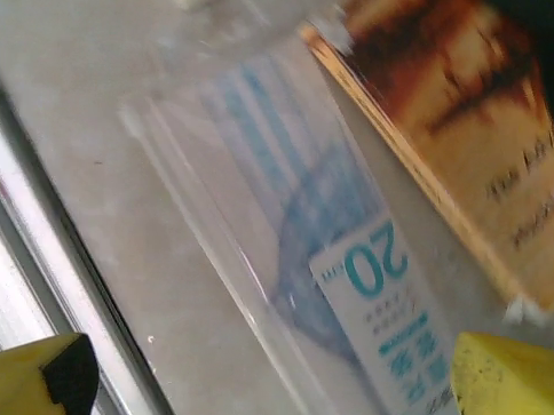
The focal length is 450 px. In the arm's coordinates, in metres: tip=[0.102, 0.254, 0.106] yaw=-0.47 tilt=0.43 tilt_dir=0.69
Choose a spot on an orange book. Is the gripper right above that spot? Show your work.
Orange book: at (440, 71)
Spot straight below the gripper: (230, 256)
Gap right in the image: about 0.084 m
Gap up in the image: about 0.076 m
Image right, in the arm's axes = (cos(yaw), sin(yaw)) = (cos(-0.47), sin(-0.47)) = (0.892, -0.453)
Image up, in the arm's axes = (-sin(yaw), cos(yaw)) = (0.453, 0.892)
Move = gap right * image right + gap up * image up = 0.084 * (0.892, -0.453) + 0.076 * (0.453, 0.892) = (0.109, 0.030) m
Goal = tip + move = (0.102, 0.254) + (0.109, 0.030) = (0.211, 0.284) m
Distance to move = sqrt(0.109^2 + 0.030^2) = 0.113 m
Lined up (within 0.02 m)? 0.113 >= 0.02, so no
